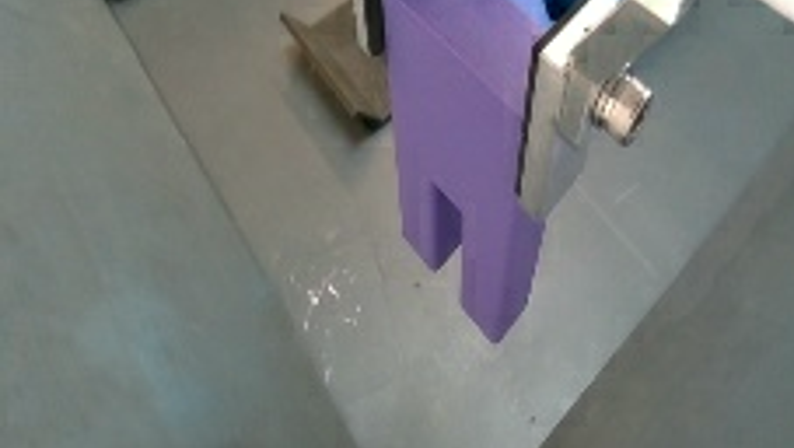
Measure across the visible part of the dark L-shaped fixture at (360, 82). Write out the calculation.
True size: about 12.1 cm
Edges: (318, 17), (384, 120)
Size in the image = sqrt((384 - 318)^2 + (120 - 17)^2) = 122 px
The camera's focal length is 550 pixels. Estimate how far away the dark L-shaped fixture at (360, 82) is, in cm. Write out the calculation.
Depth = focal length * true size / size in the image = 550 * 12.1 / 122 = 54.5 cm
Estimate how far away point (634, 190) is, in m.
0.481
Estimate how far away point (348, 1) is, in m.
0.562
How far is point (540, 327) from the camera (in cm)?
42.8
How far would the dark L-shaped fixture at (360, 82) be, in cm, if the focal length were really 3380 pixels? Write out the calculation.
Depth = focal length * true size / size in the image = 3380 * 12.1 / 122 = 335.2 cm
